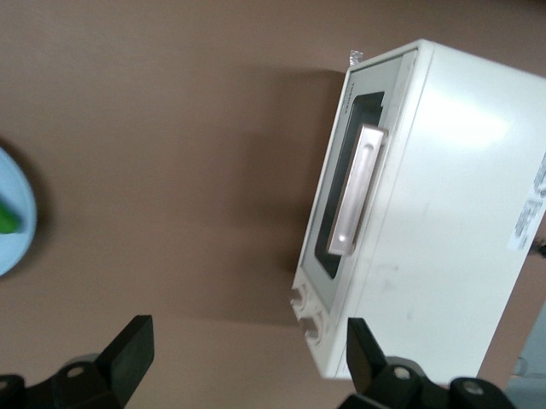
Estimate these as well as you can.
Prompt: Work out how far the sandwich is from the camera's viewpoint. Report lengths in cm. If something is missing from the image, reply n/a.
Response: n/a

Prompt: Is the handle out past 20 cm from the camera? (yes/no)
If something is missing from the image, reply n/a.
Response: yes

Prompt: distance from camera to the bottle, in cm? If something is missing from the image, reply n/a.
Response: n/a

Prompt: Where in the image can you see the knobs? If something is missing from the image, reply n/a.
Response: [308, 322]

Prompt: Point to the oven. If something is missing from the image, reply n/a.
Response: [452, 214]

